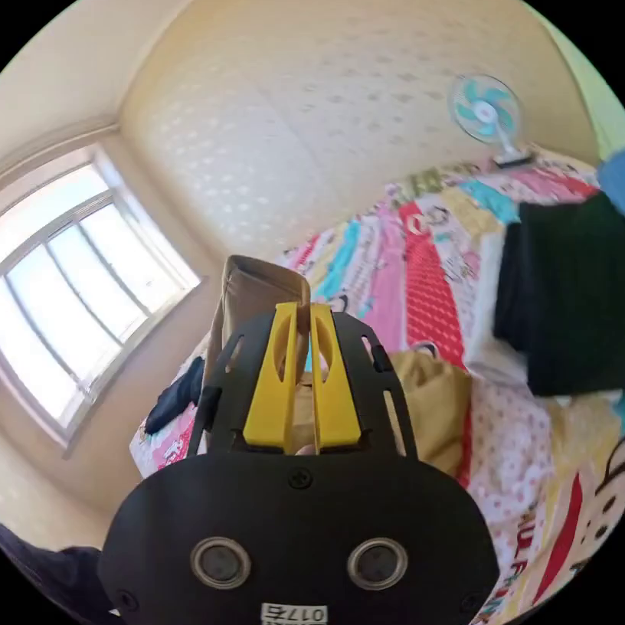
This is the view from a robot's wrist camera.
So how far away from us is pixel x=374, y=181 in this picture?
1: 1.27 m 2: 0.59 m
1

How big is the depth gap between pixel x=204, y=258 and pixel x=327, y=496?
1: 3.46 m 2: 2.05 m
2

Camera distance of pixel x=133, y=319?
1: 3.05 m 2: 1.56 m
2

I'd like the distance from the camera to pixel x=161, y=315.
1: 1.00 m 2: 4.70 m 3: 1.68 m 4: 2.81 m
3

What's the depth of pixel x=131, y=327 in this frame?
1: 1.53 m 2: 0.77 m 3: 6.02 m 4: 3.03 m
1

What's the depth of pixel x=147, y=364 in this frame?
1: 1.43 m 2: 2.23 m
1

